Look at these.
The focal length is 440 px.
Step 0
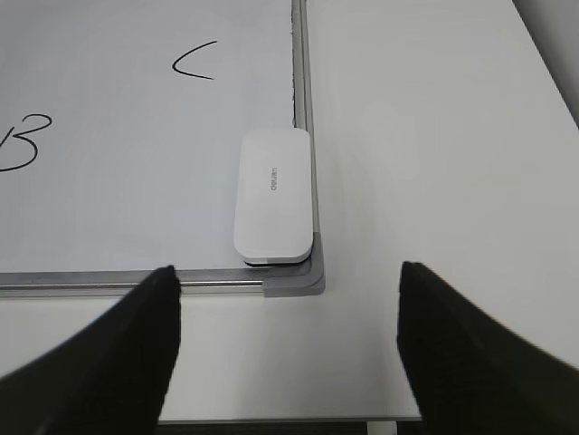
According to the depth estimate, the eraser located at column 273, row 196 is 0.353 m from the camera.
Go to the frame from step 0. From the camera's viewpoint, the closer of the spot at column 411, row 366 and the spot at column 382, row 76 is the spot at column 411, row 366.
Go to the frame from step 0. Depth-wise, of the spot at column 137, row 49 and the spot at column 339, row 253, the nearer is the spot at column 339, row 253.
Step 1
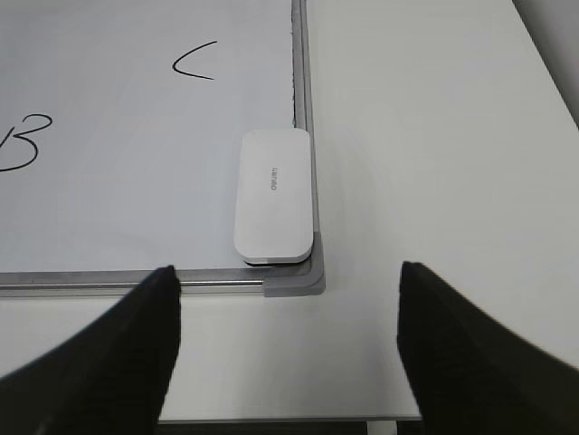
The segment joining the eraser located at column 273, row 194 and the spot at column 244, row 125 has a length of 0.117 m.
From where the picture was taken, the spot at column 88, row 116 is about 0.456 m away.
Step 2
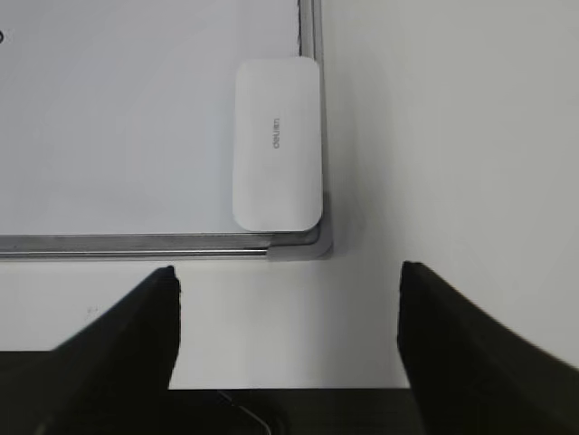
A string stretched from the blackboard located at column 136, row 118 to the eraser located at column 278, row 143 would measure 0.122 m.
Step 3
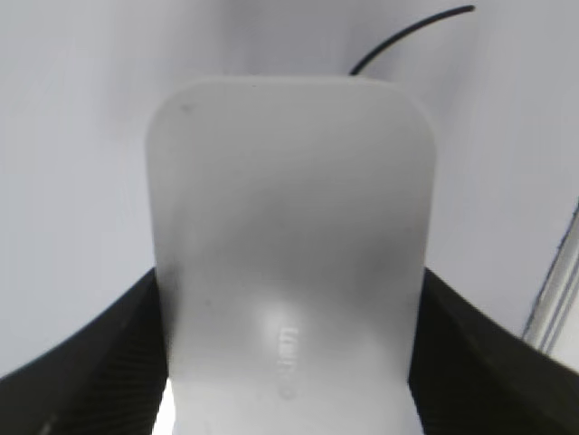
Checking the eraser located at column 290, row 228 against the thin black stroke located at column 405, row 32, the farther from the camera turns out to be the thin black stroke.
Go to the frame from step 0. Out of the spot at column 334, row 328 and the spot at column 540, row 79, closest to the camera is the spot at column 334, row 328.
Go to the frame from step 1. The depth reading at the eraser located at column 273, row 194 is 0.354 m.
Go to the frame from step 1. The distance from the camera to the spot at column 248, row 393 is 0.302 m.
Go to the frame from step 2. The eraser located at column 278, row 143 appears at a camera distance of 0.307 m.
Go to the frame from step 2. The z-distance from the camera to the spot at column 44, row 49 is 0.370 m.
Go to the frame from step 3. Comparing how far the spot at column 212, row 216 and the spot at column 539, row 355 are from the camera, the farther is the spot at column 212, row 216.
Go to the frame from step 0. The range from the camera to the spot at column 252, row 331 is 0.327 m.
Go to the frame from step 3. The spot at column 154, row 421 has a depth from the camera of 0.100 m.
